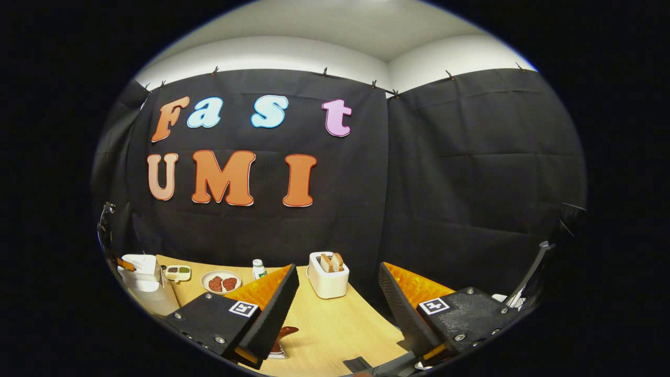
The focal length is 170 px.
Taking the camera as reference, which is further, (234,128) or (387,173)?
(387,173)

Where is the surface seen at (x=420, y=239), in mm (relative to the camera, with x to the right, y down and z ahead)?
(478, 310, 854)

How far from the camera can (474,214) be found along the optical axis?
0.618m

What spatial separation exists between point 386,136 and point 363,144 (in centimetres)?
24.5

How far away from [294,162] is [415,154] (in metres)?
0.767

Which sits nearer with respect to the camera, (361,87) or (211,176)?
(211,176)

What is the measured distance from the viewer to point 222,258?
2.501 ft

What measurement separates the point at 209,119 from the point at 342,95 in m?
0.882

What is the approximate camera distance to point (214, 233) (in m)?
0.741

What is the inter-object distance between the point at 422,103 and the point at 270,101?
1.039 metres

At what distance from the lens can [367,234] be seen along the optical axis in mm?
1058

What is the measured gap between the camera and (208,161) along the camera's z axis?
2.253ft

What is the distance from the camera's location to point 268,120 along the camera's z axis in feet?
2.627

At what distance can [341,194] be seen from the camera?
3.269 ft

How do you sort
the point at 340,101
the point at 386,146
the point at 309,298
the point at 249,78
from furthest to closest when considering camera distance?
the point at 386,146 > the point at 340,101 > the point at 249,78 > the point at 309,298

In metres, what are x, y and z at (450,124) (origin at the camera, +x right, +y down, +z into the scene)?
(0.684, -0.465, 0.776)

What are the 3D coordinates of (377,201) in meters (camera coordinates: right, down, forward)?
(0.263, 0.070, 1.099)

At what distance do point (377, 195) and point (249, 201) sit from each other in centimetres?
79.0

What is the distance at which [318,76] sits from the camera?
0.898 meters

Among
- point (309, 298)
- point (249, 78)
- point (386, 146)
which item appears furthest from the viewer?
point (386, 146)

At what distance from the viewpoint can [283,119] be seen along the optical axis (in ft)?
2.760

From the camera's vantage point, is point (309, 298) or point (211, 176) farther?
point (211, 176)

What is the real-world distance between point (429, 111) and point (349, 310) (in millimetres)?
1354
